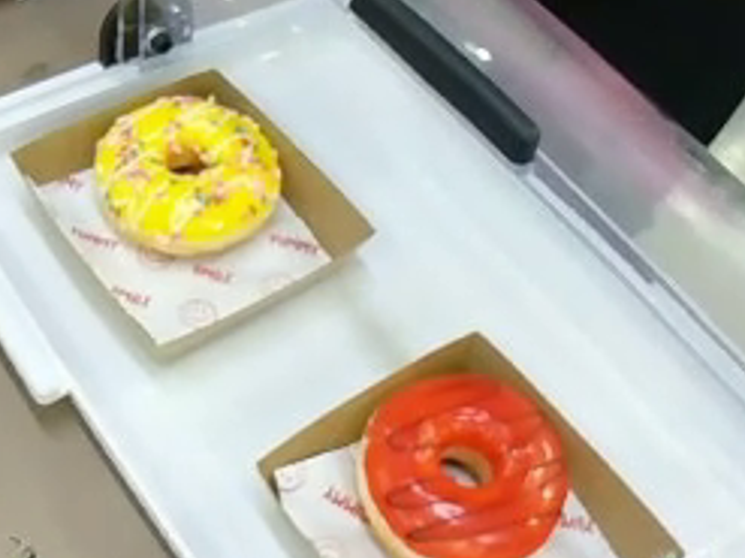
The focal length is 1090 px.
[INFO] estimated width of the yellow donut located at (182, 167): 93 mm
[INFO] spatial distance the yellow donut located at (182, 167) to the cardboard box located at (55, 158): 67 mm
